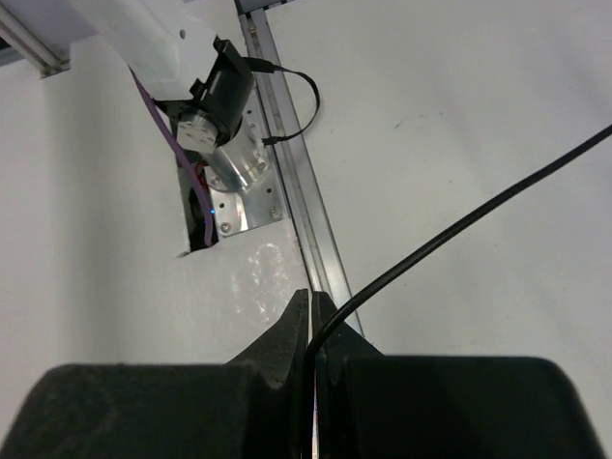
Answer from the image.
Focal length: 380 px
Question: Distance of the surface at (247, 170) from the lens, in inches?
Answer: Approx. 17.5 inches

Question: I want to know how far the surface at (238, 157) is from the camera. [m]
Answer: Approx. 0.422 meters

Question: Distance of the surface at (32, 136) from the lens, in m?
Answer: Approx. 0.554 meters

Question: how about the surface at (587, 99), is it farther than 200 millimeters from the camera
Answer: Yes

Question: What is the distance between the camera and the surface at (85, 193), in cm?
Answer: Approx. 50.6 centimeters

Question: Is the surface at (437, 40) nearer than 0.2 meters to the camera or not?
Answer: No

